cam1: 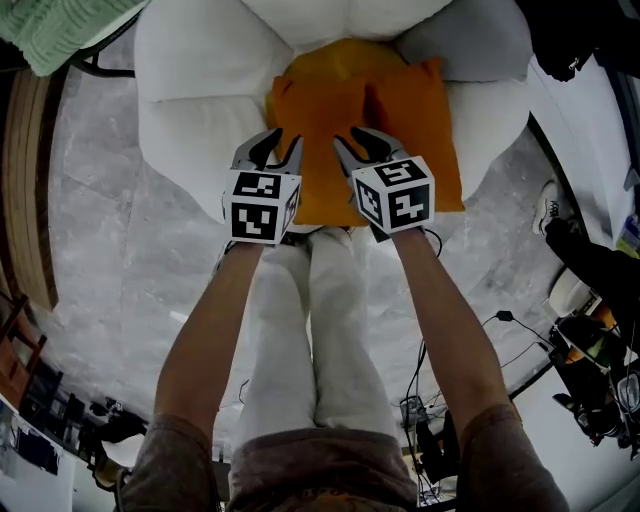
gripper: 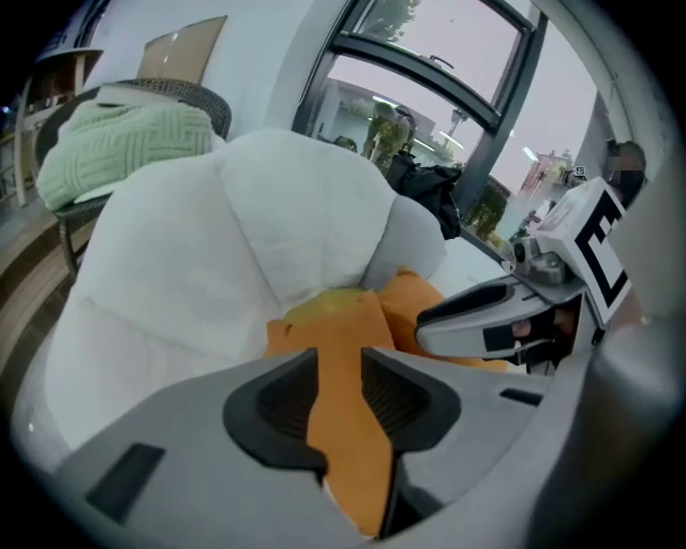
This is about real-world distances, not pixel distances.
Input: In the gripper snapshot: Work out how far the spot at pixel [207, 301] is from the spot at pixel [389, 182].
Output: 632 millimeters
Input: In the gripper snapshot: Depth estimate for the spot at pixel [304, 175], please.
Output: 301 millimeters
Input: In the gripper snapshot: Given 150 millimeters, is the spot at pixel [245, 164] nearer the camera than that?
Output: No
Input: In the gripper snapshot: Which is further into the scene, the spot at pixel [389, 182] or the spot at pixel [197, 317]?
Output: The spot at pixel [389, 182]
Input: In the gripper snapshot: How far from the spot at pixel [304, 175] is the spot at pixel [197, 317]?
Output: 313 millimeters
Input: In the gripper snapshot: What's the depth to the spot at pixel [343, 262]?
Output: 415 millimeters
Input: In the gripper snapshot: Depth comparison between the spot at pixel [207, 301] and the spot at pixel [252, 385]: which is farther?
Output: The spot at pixel [207, 301]
